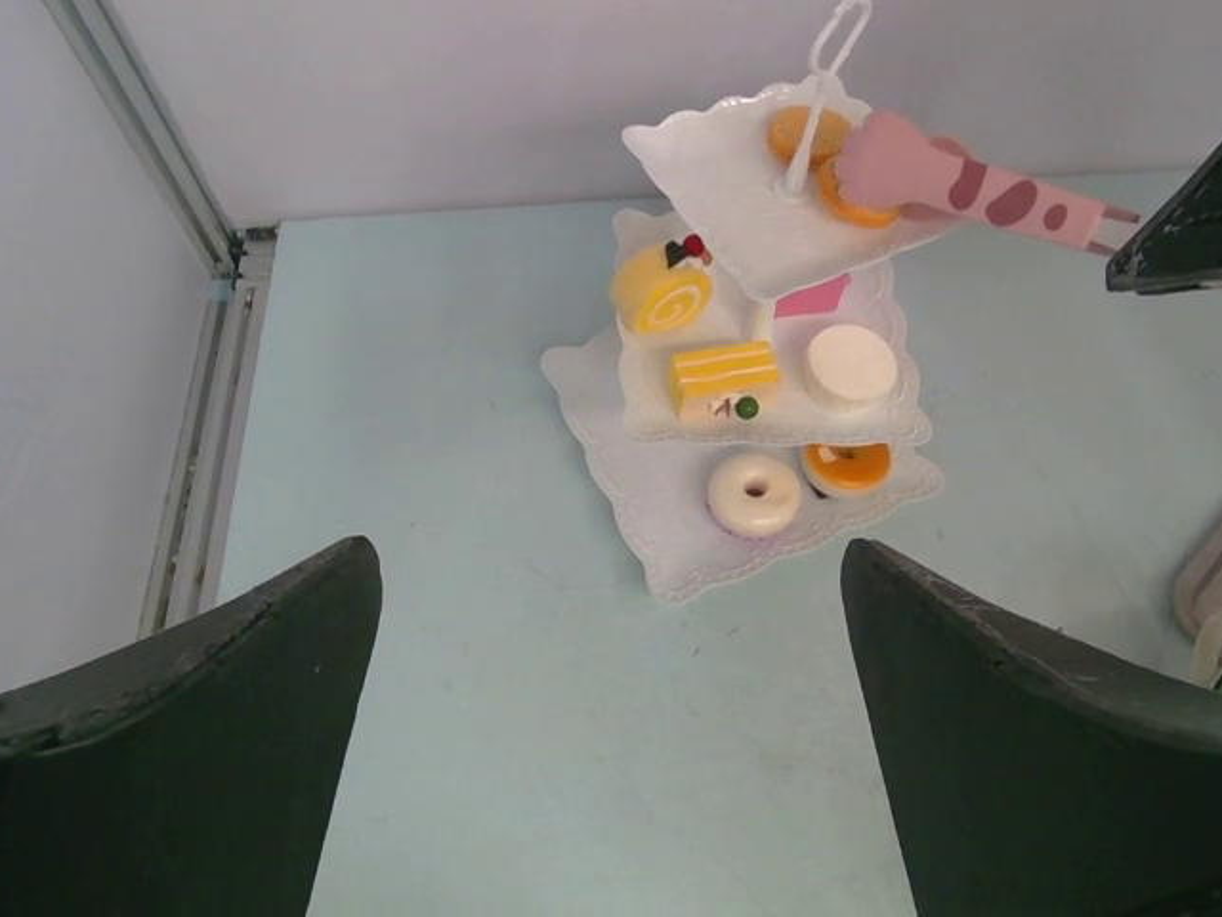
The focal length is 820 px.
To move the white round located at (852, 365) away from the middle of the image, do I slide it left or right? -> Right
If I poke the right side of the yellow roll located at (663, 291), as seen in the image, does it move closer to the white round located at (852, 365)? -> No
